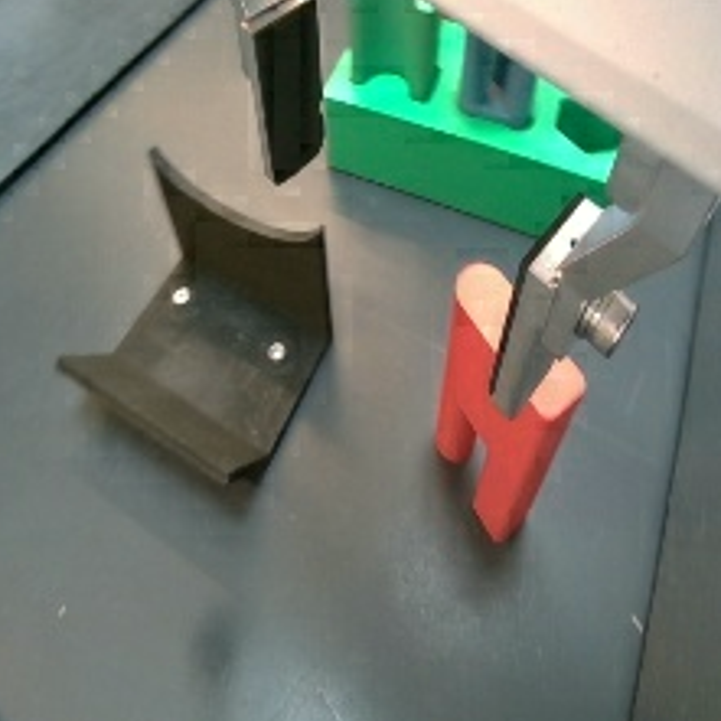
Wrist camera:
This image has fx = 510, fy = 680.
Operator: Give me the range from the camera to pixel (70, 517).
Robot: 28.7 centimetres.
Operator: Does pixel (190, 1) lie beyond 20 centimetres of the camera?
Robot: Yes.
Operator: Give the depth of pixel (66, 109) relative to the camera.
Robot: 43.6 centimetres.
